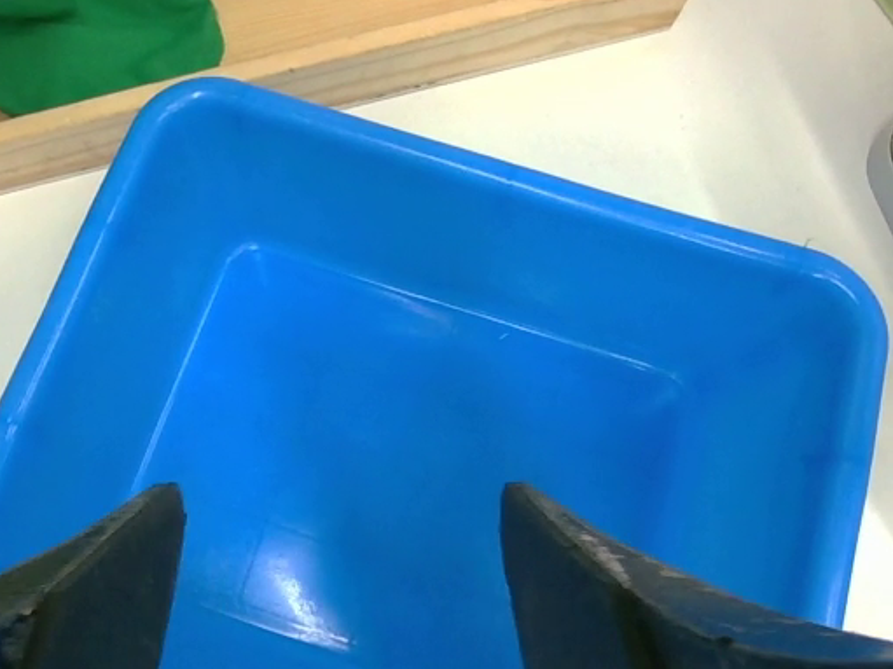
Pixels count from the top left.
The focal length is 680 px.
Project the fingertip-to-wooden tray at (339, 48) vector onto the approach axis: how long is it? Give it in cm.
Looks like 39.1 centimeters.
does the gripper's pointing line pass within 4 centimeters of the wooden tray
Yes or no?
No
